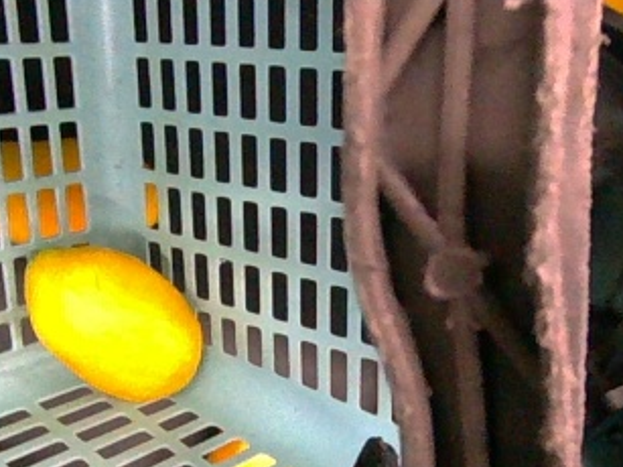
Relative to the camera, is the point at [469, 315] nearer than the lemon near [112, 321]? Yes.
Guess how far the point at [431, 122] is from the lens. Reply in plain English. It's roughly 7.0 cm from the lens.
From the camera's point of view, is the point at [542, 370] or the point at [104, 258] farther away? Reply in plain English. I think the point at [104, 258].
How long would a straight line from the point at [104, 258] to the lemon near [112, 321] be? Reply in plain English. They're about 2.7 cm apart.
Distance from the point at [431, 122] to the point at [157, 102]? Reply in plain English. I'd say 27.1 cm.
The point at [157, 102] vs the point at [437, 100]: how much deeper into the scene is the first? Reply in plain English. Approximately 25.8 cm.
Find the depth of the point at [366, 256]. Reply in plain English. It's about 6.8 cm away.
